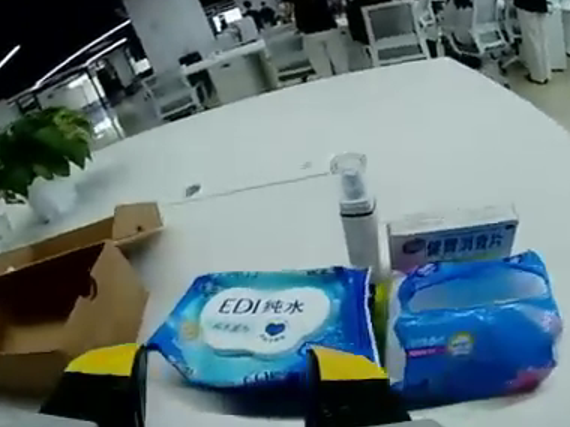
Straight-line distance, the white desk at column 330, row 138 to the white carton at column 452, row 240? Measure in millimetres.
approx 375 millimetres
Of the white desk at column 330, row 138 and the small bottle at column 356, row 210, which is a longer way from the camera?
Farther: the white desk
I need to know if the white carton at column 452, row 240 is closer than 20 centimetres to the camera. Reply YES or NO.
NO
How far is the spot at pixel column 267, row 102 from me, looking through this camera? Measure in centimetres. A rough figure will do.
The spot at pixel column 267, row 102 sits about 91 centimetres away.
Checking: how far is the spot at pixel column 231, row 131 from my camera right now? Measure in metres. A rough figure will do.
I'd estimate 0.79 metres.
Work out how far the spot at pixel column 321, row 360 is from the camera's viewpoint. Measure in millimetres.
Estimated at 99 millimetres.
